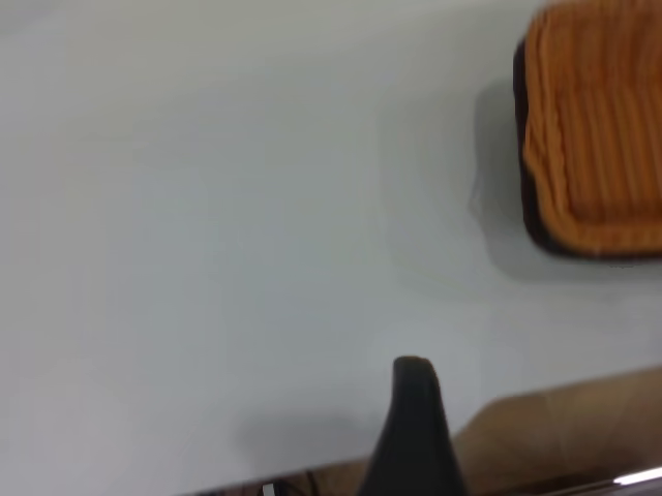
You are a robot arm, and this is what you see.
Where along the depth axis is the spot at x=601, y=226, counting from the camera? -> The spot at x=601, y=226 sits about 0.457 m away.
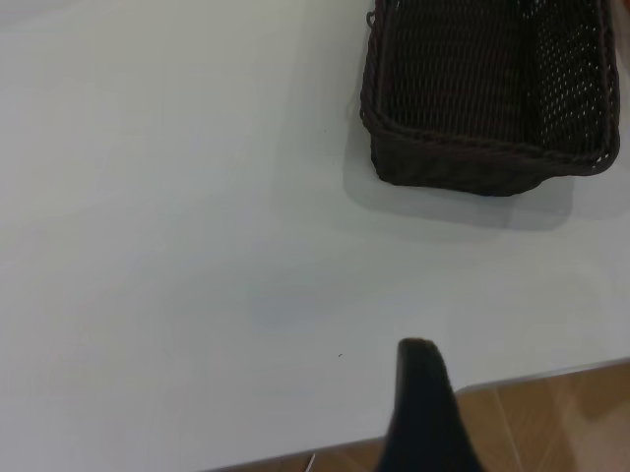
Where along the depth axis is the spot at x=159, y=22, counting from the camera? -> The spot at x=159, y=22 sits about 0.646 m away.
